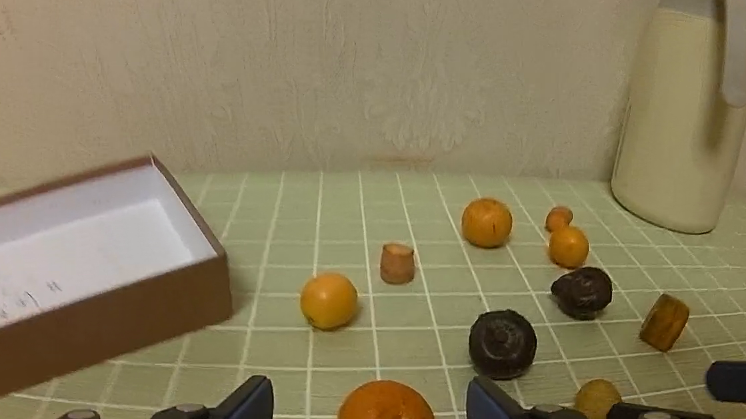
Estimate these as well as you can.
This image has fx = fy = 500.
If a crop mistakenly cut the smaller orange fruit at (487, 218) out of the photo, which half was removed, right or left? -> right
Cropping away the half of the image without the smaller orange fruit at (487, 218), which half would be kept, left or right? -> right
